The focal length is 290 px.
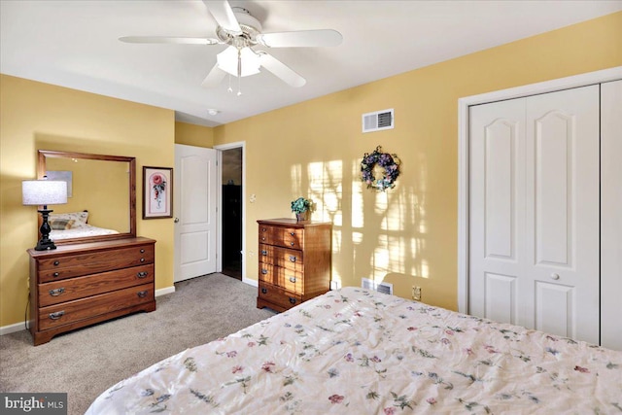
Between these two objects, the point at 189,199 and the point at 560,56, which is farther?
the point at 189,199

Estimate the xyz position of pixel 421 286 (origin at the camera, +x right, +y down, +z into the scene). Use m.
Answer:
(1.03, 0.73, 2.73)

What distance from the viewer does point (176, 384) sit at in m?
1.08

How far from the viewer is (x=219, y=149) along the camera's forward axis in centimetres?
490

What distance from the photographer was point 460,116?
249cm

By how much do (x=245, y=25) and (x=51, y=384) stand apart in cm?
279

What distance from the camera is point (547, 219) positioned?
7.12 feet

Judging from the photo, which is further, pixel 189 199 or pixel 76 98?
pixel 189 199

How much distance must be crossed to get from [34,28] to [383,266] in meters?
3.41

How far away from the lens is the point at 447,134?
256 centimetres

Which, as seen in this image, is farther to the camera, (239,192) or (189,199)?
(239,192)

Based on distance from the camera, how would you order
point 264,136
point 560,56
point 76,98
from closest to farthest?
1. point 560,56
2. point 76,98
3. point 264,136

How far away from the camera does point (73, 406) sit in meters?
1.86

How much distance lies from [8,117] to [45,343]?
2180 mm

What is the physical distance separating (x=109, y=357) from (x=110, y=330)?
552 millimetres

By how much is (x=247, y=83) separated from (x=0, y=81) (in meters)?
2.32

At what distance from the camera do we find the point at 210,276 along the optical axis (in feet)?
15.8

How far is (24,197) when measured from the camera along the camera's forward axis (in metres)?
2.68

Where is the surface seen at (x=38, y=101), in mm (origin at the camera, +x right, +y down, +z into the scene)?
(-2795, -1086, 3004)

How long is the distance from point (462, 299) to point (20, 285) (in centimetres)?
424

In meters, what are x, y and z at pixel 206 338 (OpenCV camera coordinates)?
(-0.98, 1.23, 2.76)

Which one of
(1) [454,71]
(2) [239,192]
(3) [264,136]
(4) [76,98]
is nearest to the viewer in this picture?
(1) [454,71]

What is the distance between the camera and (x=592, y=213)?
2002 mm
